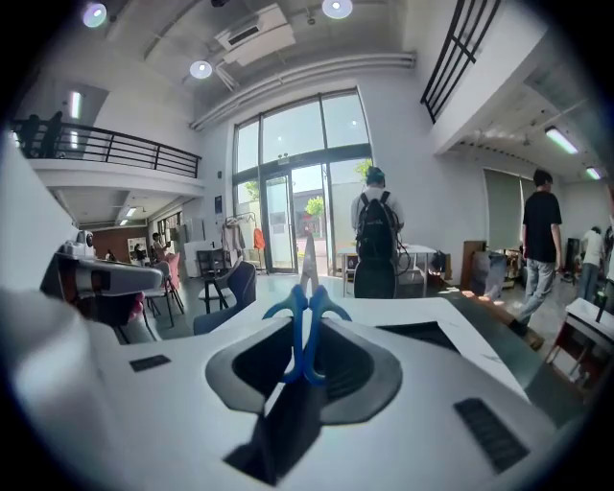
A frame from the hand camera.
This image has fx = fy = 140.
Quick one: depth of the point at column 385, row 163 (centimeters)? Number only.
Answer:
232.5
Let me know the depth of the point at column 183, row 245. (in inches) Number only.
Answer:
137.1
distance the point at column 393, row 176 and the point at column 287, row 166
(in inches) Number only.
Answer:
90.4
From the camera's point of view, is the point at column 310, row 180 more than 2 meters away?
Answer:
Yes
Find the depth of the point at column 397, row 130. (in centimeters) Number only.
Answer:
213.3
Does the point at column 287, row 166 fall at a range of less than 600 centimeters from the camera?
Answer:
Yes
